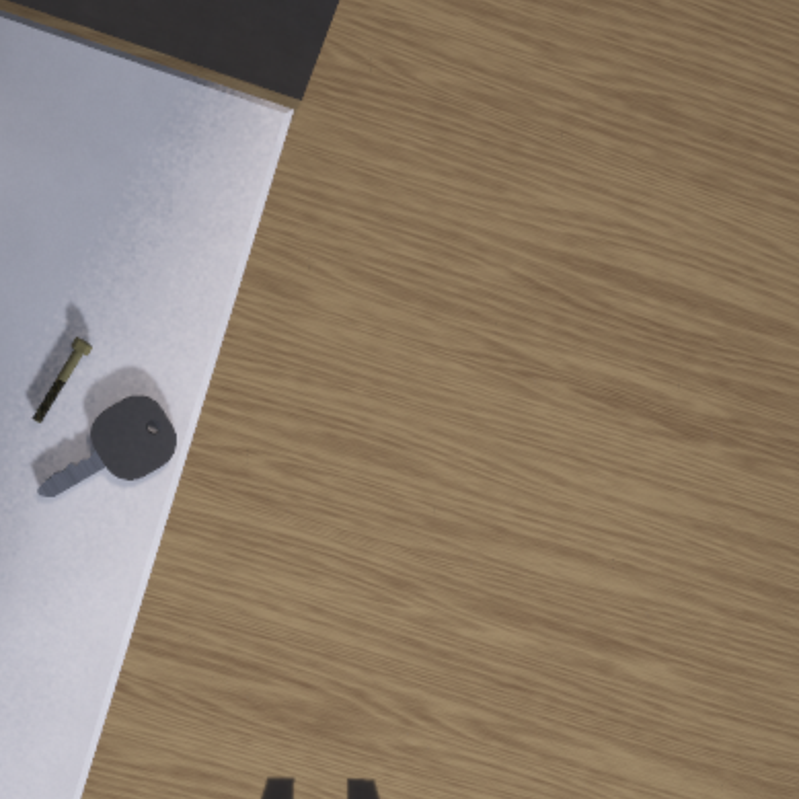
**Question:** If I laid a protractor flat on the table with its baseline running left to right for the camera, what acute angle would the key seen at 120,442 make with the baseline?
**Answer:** approximately 29 deg

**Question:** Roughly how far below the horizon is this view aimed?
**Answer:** approximately 79 deg

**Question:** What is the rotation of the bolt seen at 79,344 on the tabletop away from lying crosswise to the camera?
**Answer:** approximately 57 deg

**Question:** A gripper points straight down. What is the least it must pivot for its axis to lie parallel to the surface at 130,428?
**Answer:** approximately 90 deg

